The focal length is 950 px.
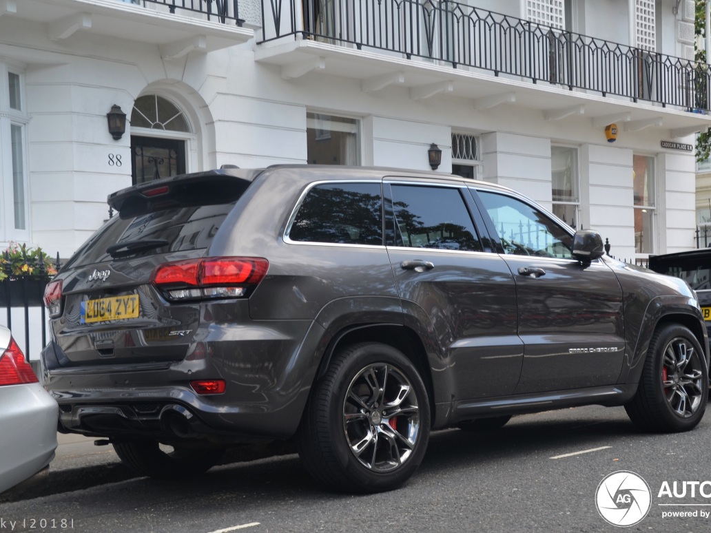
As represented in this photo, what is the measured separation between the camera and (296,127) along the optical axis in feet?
46.0

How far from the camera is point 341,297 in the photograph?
5.10 metres

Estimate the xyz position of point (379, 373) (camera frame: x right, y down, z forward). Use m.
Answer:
(0.14, 0.59, 5.26)

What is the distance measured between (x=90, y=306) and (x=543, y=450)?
11.0 feet

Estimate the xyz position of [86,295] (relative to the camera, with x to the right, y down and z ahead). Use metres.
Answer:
(-1.48, 0.16, 5.25)

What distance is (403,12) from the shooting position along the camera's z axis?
14.8 metres

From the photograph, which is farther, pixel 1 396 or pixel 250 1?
pixel 250 1

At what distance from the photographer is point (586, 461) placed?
619cm

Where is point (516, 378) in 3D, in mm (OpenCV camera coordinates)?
(1019, 709, 6017)

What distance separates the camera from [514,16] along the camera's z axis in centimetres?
1709

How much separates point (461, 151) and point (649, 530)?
12.6 m

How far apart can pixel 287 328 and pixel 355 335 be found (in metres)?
0.57

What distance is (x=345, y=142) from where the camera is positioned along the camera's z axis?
15012mm

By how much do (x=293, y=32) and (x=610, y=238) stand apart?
875cm

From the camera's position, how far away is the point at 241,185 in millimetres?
5170

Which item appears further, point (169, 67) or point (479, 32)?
point (479, 32)

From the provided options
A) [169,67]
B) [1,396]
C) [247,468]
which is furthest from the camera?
[169,67]

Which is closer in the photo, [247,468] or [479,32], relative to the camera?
[247,468]

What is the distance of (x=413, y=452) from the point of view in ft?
17.5

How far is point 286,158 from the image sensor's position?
13.9 m

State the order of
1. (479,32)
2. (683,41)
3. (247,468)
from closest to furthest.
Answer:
(247,468) < (479,32) < (683,41)

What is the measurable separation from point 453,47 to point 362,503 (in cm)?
1134

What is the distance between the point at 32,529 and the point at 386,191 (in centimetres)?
271
